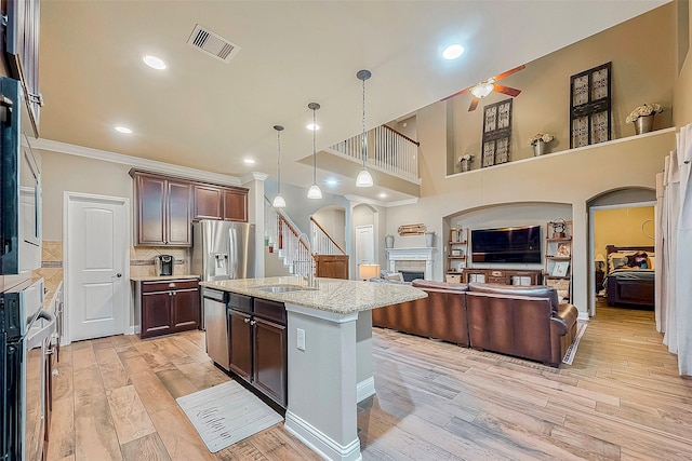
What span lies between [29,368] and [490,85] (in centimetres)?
697

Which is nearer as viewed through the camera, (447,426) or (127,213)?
(447,426)

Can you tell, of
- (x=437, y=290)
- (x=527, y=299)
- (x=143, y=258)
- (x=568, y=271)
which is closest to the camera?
(x=527, y=299)

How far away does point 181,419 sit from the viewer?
7.68ft

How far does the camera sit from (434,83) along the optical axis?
2.82m

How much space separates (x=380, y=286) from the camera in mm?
2920

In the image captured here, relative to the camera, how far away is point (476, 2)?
1918 millimetres

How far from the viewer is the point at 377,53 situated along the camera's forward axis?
7.84 feet

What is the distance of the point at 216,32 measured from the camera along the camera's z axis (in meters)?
2.17

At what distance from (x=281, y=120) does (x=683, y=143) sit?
4363mm

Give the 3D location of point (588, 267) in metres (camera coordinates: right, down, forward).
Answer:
(4.72, 0.71, 5.99)

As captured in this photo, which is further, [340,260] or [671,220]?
[340,260]

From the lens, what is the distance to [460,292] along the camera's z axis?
3902mm

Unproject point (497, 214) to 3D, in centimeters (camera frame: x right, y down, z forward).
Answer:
(378, -40, 767)

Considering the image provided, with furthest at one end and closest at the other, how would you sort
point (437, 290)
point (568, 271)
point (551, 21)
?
point (568, 271), point (437, 290), point (551, 21)

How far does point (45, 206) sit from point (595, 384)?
6611mm

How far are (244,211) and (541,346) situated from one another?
4990 millimetres

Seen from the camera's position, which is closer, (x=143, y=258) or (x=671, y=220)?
(x=671, y=220)

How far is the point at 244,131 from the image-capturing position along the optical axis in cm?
383

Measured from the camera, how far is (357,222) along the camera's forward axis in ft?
30.7

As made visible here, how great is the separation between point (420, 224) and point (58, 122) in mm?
7228

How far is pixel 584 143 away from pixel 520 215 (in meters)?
1.91

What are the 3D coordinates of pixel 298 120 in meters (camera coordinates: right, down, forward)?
(-0.54, -1.27, 3.55)
